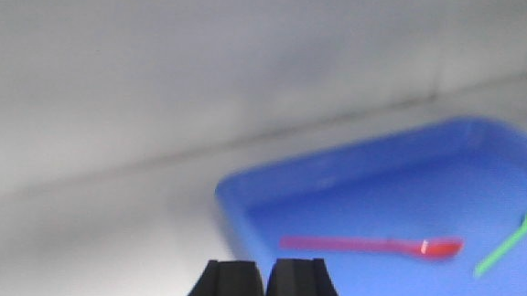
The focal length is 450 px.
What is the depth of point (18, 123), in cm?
48.1
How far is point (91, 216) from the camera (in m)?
0.46
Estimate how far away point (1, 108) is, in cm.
46.9
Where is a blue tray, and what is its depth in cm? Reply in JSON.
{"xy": [463, 177], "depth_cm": 46.0}
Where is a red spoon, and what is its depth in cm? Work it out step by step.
Position in the image: (440, 247)
Opposite edges: (280, 246), (461, 249)
Size in the image = sqrt((461 - 280)^2 + (249 - 246)^2) = 181 px
Physical size: about 14.4 cm
Distance from the camera = focal length * physical size / size in the image = 450 * 14.4 / 181 = 35.8 cm
